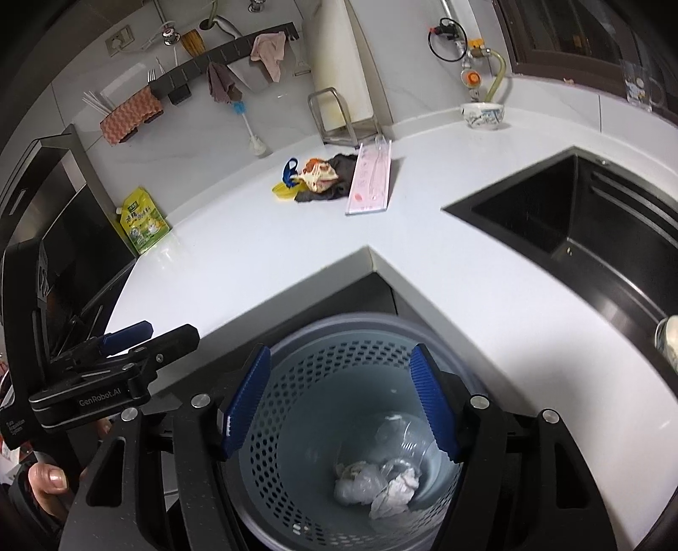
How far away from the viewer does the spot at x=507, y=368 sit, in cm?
around 13.1 centimeters
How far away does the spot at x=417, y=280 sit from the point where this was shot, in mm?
around 207 millimeters
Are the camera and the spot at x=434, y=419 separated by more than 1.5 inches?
yep
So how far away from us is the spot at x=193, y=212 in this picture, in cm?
around 67.0 centimeters
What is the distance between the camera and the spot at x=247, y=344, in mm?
around 278 millimeters
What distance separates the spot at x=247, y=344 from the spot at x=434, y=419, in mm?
around 242 millimeters
